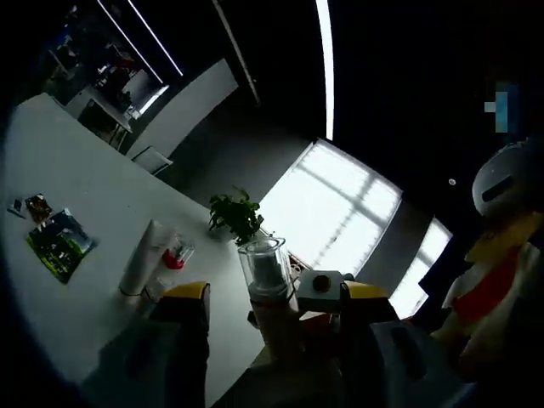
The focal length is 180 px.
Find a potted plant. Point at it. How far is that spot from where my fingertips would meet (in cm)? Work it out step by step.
Where the fingertips would meet: pixel (272, 272), depth: about 12.4 cm
Potted plant: pixel (233, 214), depth: about 105.0 cm
Ahead = object depth - fingertip depth = 105.0 - 12.4 = 92.6 cm
Right of the fingertips: about -25.0 cm
Down from the fingertips: about 1.6 cm
Distance = sqrt(ahead^2 + right^2 + down^2) = sqrt(92.6^2 + (-25.0)^2 + 1.6^2) = 95.9 cm
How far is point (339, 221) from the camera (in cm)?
248.3
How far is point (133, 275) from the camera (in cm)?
19.0
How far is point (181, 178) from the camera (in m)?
3.124
